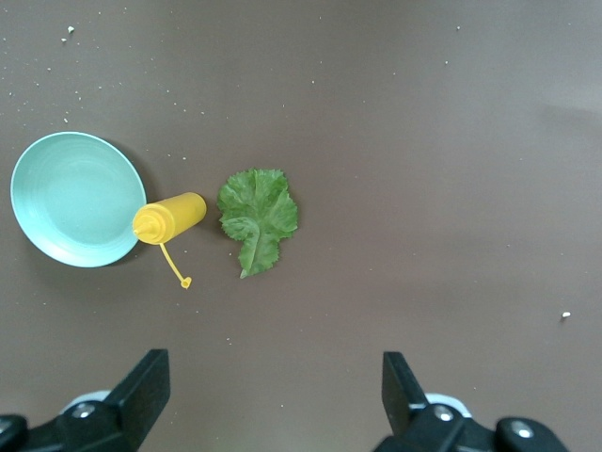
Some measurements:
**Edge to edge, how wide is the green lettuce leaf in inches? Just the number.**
4.3

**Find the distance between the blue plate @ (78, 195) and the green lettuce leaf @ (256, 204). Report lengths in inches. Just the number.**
10.6

